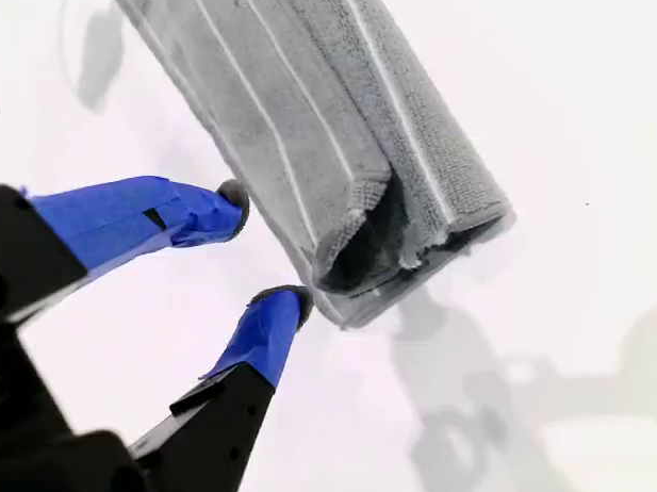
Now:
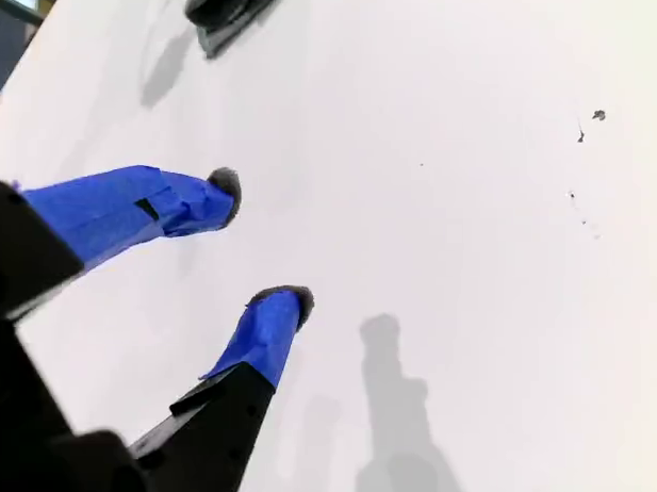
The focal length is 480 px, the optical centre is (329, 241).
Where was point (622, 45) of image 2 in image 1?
out of view
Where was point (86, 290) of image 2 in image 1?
[157, 390]
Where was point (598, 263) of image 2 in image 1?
out of view
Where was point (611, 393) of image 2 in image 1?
out of view
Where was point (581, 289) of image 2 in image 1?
out of view
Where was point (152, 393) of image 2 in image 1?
[300, 479]
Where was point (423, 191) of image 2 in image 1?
[568, 231]
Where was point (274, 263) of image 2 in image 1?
[399, 331]
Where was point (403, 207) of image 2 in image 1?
[547, 251]
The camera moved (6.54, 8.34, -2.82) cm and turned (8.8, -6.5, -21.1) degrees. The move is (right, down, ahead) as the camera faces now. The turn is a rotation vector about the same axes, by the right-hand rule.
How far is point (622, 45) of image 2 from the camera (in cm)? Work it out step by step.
Match in image 1: out of view, so can't triangulate
Depth ≈ 16.2 cm
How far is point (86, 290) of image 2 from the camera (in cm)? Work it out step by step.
Match in image 1: (157, 390)
Lens distortion: small
With the camera's turn undone = (157, 390) rotated by (-8.8, 6.5, 21.1) degrees = (153, 401)
Shift in y = 401 - 290 = 111 px
Pixels from centre = 401 - 241 = 160 px
Depth = (focal length · move down - pixels from centre · move ahead) / shift = (480 · 8.34 - 160 · (-2.82)) / 111 = (4003.2 - (-451.2)) / 111 = 4454.4 / 111 = 40.1 cm
